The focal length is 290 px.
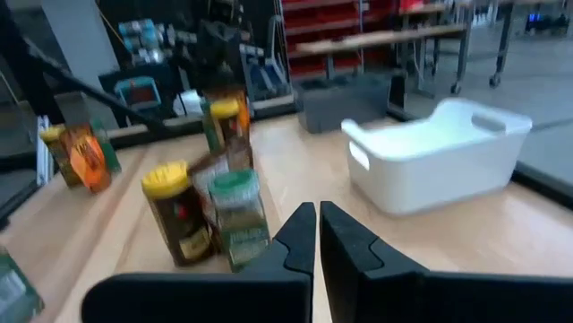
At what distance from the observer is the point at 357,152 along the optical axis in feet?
1.212

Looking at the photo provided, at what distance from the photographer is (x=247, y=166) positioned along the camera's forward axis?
0.311m

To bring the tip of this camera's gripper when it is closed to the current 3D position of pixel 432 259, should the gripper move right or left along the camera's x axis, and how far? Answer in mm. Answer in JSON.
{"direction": "right", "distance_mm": 129}

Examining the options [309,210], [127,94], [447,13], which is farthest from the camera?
[447,13]

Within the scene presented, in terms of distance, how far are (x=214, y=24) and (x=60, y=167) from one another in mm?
375

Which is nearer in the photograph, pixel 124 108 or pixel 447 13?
pixel 124 108

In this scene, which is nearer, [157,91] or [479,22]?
[157,91]

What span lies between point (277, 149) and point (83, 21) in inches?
174.80

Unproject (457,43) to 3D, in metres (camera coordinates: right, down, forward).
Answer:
(2.228, -1.556, 3.774)

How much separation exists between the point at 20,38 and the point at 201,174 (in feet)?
1.890

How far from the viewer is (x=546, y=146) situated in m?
2.089

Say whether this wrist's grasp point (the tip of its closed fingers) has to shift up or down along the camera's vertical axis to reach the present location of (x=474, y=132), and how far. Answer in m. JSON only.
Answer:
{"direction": "up", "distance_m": 0.061}

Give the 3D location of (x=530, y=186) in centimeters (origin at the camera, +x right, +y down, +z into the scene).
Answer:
(29.3, 2.9, 34.7)

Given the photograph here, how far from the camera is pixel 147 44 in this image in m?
2.425

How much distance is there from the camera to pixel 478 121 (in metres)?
0.406

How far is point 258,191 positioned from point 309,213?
0.160m

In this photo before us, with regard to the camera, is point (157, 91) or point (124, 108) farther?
point (157, 91)

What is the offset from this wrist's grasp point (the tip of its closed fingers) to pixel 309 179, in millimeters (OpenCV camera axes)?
(22, 8, 337)

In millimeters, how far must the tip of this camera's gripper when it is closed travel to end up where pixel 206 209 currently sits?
210

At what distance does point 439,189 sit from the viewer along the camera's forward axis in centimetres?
33.3

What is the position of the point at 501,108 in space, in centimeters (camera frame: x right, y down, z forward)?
(212.8, -53.9, 286.2)

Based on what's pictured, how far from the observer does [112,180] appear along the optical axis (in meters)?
0.543

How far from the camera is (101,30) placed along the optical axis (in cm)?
374.6

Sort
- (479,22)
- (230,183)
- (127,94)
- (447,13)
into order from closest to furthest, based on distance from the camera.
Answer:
1. (230,183)
2. (127,94)
3. (447,13)
4. (479,22)

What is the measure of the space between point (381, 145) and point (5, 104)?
6.108 m

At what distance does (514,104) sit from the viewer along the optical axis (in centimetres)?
290.9

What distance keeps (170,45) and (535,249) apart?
0.574 metres
